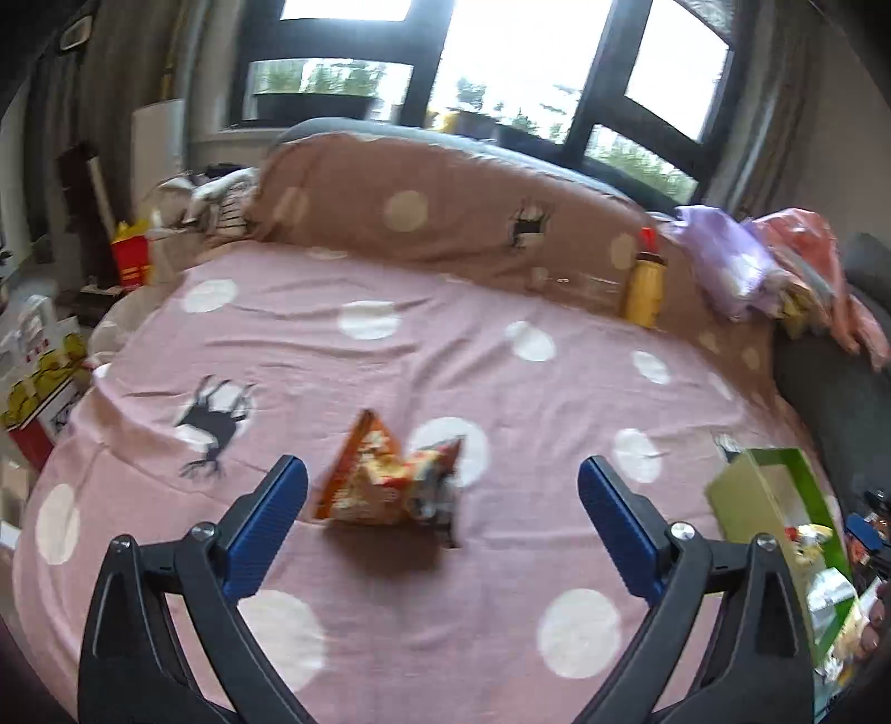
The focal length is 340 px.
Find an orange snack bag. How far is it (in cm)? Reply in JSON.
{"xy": [385, 478], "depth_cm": 18.5}
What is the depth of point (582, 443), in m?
0.301
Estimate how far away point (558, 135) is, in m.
0.984
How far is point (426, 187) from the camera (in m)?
0.485
